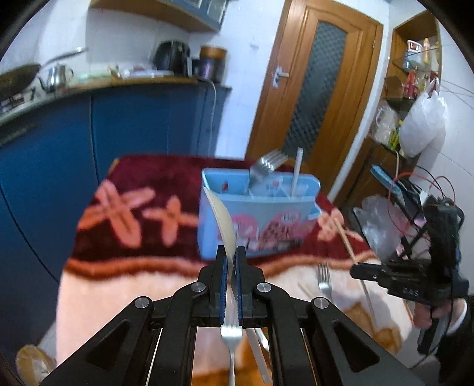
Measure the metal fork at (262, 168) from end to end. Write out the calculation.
Actual size ≈ 6.3 cm
Opposite edges: (249, 179), (282, 152)
Apparent size = sqrt((282 - 249)^2 + (179 - 152)^2) = 43 px
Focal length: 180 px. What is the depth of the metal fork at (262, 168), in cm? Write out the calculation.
Depth = focal length * actual size / apparent size = 180 * 6.3 / 43 = 26.4 cm
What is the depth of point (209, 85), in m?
1.061
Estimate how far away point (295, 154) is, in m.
1.464
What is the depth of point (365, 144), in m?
1.079
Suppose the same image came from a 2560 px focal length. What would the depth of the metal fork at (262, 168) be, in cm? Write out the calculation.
Depth = focal length * actual size / apparent size = 2560 * 6.3 / 43 = 375.1 cm
